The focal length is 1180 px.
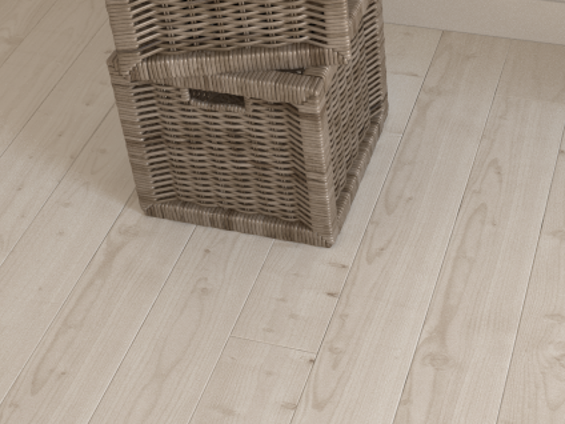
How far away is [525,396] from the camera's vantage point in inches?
54.0

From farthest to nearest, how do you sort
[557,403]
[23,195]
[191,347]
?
[23,195]
[191,347]
[557,403]

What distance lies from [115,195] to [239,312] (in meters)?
0.29

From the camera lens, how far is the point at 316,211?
4.98 ft

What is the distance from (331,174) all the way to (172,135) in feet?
0.70

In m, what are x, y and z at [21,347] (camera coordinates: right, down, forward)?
(-0.31, 0.16, 1.51)

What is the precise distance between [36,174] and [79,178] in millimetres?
65

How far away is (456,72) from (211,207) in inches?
17.9

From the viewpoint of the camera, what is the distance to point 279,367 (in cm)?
144

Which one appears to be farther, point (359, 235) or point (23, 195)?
point (23, 195)

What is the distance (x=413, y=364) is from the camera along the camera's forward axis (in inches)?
55.9

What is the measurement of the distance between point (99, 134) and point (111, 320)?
36 centimetres

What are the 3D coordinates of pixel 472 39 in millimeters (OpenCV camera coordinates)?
(302, -271, 1844)

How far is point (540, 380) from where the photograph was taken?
4.54 feet

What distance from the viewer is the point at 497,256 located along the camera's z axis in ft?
4.99

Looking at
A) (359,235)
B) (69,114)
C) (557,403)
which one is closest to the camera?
(557,403)

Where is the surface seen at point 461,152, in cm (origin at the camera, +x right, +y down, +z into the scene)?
(25, -8, 166)

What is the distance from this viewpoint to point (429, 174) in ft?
5.38

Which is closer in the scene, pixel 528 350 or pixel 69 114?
pixel 528 350

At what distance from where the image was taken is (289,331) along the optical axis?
58.1 inches

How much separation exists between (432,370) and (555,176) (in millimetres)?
360

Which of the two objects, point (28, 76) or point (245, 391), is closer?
point (245, 391)

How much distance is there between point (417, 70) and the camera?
5.91ft
